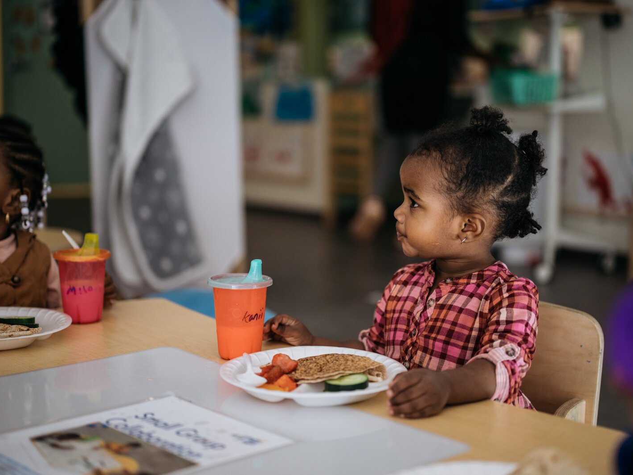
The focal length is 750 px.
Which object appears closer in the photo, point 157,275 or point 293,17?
point 157,275

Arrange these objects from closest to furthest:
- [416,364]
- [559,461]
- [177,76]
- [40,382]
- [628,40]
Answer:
1. [559,461]
2. [40,382]
3. [416,364]
4. [177,76]
5. [628,40]

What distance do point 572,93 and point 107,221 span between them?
3.13 metres

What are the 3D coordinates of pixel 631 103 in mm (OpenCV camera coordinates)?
(1882, -800, 4471)

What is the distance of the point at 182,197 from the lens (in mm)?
3027

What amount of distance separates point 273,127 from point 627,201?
10.9 ft

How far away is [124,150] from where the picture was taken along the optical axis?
2.85 meters

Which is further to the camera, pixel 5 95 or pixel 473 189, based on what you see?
pixel 5 95

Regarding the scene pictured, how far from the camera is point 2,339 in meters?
1.11

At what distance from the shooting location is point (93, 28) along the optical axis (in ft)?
8.96

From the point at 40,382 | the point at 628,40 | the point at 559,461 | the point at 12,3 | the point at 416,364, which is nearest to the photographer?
the point at 559,461

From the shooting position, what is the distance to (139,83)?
9.29ft

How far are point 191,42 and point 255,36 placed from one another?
5454 mm

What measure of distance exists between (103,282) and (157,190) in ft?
5.52

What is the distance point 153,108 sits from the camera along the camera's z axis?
2863mm

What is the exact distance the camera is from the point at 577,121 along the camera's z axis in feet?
15.4

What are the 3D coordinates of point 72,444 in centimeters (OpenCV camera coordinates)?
(-25, 21, 78)

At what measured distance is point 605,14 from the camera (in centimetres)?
444

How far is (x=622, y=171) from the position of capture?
14.9 ft

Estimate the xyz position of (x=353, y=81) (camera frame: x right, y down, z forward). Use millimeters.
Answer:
(268, -1143, 5519)

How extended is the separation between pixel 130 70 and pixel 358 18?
5172mm

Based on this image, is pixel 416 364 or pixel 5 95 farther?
pixel 5 95

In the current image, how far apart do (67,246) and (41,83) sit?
605 centimetres
